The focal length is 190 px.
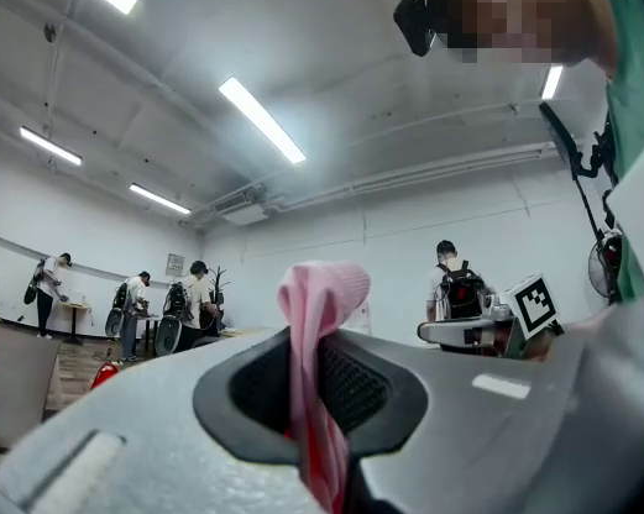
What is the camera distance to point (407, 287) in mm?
2579

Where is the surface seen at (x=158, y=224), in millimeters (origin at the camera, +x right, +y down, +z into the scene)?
(-4162, -755, 3709)

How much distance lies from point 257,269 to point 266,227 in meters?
0.94

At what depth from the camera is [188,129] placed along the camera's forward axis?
6.112 ft

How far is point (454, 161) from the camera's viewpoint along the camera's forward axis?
2.05 m

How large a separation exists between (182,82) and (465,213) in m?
4.39

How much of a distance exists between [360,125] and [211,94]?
229.3 centimetres

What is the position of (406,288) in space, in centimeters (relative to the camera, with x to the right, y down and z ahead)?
(120.0, 46.2, 258.2)

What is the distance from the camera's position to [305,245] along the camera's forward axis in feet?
11.19

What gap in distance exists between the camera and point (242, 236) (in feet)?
13.83

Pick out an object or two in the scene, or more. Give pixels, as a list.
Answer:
- clothing [323, 295]

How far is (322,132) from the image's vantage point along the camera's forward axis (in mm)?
2681

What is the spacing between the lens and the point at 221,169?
3.06 m

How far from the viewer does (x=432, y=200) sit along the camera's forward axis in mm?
2668

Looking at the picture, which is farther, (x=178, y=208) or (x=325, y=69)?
(x=178, y=208)

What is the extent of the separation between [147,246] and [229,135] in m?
3.48

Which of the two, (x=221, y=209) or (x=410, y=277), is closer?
(x=410, y=277)

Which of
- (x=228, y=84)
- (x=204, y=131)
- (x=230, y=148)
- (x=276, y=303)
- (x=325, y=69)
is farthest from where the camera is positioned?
(x=276, y=303)
